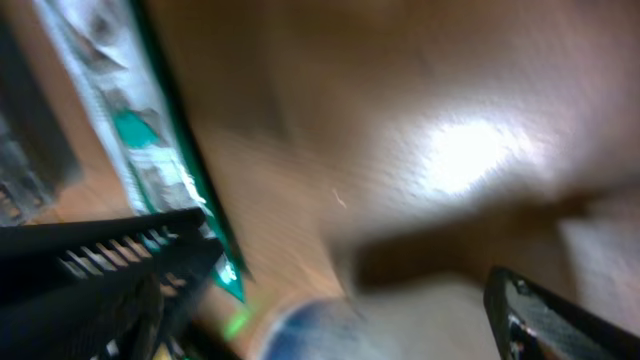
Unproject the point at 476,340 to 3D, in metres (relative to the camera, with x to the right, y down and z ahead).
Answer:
(0.066, 0.067, 0.134)

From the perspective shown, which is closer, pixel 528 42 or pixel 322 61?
pixel 528 42

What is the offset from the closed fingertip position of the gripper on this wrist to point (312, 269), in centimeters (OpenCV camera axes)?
(-0.2, 1.7, 8.9)

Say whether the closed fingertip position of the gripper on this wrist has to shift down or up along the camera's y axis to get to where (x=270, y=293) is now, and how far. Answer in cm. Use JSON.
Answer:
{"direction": "down", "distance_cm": 4.8}

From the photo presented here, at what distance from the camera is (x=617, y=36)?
2.76 inches

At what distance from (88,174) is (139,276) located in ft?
1.26

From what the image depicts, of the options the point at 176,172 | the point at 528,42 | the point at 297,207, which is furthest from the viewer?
the point at 176,172

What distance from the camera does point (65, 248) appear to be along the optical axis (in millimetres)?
118

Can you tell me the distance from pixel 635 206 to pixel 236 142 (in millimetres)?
157

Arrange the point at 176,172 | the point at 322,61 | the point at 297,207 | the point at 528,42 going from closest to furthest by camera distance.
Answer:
the point at 528,42 → the point at 322,61 → the point at 297,207 → the point at 176,172

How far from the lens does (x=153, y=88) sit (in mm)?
180

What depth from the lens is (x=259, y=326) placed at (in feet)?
0.90

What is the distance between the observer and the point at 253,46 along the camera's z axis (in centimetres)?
13.5

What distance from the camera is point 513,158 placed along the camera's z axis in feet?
0.31

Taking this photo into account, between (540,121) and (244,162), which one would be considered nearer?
(540,121)

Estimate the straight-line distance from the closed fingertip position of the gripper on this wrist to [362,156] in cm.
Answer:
5.7

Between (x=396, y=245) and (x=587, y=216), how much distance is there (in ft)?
0.22

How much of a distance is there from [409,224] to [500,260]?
33 millimetres

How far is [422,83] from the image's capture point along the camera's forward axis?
0.328 ft

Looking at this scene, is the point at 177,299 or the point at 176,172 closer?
the point at 177,299

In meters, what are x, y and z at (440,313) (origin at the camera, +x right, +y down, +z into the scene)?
(0.053, 0.058, 0.139)

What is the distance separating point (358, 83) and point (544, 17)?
0.179 feet

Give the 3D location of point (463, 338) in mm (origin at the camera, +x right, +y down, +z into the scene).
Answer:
(62, 68, 137)

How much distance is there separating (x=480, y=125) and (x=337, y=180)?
63 mm

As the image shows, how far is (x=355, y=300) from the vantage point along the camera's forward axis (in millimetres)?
173

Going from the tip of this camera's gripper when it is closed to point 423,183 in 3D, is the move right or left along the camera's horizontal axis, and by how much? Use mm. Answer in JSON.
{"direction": "right", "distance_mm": 38}

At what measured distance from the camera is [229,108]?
0.16 m
